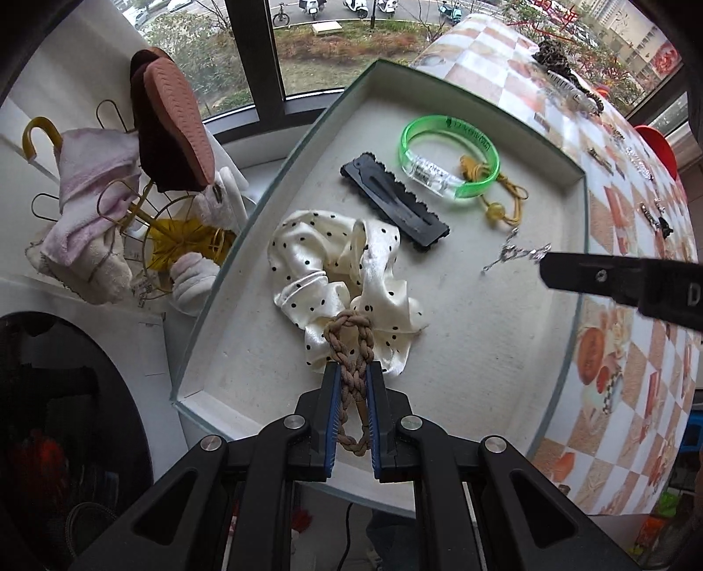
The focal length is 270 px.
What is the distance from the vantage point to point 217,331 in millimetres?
147

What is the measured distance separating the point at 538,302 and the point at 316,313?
158 millimetres

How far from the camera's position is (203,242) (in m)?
0.63

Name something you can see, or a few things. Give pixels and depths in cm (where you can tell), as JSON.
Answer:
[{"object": "braided brown hair tie", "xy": [350, 352]}, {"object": "polka-dot scrunchie", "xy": [347, 281], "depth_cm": 14.2}]

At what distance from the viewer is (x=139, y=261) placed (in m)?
0.57

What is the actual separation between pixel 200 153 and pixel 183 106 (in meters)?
0.09

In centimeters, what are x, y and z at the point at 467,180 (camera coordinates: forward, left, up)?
(17.2, -8.3, 8.7)

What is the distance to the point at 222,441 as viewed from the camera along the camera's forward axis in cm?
6.7

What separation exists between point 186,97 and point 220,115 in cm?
52.6

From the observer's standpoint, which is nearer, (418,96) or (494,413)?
(494,413)

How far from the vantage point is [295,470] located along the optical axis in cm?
6.5

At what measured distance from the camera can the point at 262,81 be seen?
478 millimetres

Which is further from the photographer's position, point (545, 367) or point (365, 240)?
point (545, 367)

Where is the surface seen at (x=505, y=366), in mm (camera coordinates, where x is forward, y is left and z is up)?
(160, -102, -45)

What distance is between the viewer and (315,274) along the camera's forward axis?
0.14 m

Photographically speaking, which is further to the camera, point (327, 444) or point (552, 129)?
point (552, 129)

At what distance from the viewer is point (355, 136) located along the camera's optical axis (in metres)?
0.18

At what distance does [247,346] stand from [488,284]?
16.1cm
